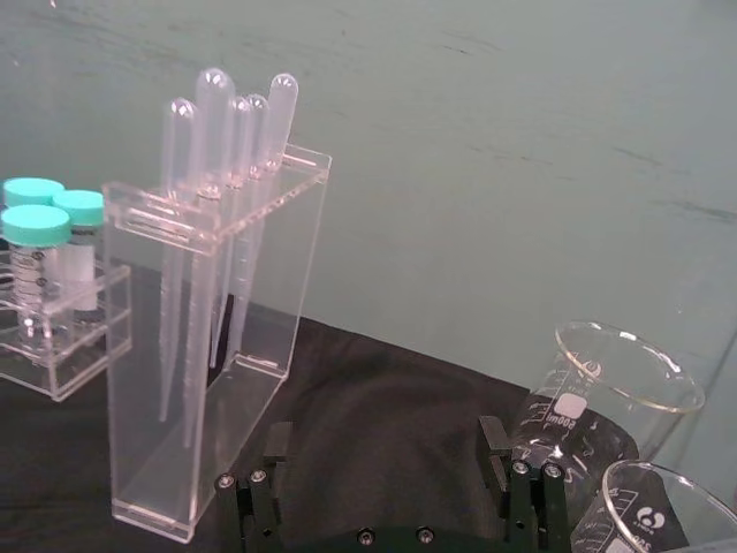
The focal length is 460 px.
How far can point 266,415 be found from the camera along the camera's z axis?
1.100 feet

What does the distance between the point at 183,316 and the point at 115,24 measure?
778mm

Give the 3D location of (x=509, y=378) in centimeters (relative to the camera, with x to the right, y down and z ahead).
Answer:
(27.6, 19.4, 87.4)

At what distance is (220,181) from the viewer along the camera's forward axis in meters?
0.195

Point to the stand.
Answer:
(209, 347)

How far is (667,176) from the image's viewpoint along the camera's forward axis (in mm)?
653

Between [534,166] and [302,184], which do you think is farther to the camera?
[534,166]

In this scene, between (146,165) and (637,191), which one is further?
(146,165)

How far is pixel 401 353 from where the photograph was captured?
0.439 meters

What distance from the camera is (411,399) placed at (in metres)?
0.384

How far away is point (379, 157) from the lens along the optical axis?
0.740 metres

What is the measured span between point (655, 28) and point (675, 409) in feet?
1.823

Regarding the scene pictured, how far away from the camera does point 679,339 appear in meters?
0.758

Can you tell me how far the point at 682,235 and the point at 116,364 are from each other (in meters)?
0.769

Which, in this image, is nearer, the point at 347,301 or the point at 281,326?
the point at 281,326

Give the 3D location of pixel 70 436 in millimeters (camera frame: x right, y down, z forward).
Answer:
(-187, 100, 283)

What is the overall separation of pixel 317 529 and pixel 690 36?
72.1 cm

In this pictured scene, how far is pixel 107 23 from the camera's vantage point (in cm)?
74.1
